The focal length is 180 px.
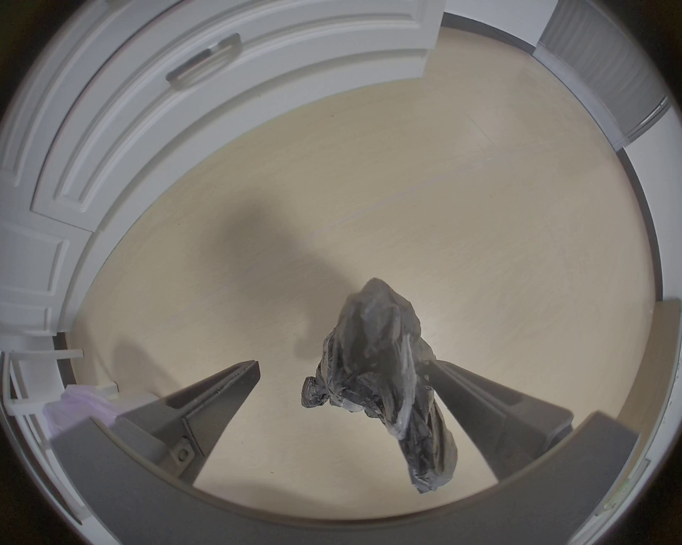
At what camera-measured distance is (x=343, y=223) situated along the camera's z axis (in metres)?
0.236

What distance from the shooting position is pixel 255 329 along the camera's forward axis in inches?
8.85

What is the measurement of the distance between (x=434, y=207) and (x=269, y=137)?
0.298 meters

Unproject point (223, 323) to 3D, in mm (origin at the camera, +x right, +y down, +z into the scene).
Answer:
(-165, 71, 229)

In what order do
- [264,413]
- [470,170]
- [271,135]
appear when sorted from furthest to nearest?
[271,135], [470,170], [264,413]

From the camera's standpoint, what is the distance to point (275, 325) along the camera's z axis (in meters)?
0.224

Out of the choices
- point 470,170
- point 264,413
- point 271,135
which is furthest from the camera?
point 271,135

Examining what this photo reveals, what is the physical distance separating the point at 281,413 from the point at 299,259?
214 millimetres

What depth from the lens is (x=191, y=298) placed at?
0.237 meters

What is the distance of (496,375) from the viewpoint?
0.198 metres

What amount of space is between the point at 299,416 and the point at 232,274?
0.216m

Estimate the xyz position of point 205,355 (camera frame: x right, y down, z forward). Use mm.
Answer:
(-204, 124, 224)

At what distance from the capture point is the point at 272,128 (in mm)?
268

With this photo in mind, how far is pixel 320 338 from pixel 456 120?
450mm

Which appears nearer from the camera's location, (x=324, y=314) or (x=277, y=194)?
(x=324, y=314)

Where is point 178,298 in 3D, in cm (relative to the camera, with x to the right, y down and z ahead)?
(-26.5, 4.2, 23.9)

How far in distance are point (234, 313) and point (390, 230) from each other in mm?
237

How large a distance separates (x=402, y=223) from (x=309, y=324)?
17.6cm

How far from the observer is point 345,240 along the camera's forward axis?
0.233 meters

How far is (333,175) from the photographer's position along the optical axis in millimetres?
247

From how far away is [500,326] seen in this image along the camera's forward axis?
0.207 m

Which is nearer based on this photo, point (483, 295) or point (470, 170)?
point (483, 295)

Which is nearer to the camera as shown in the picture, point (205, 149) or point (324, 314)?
point (324, 314)
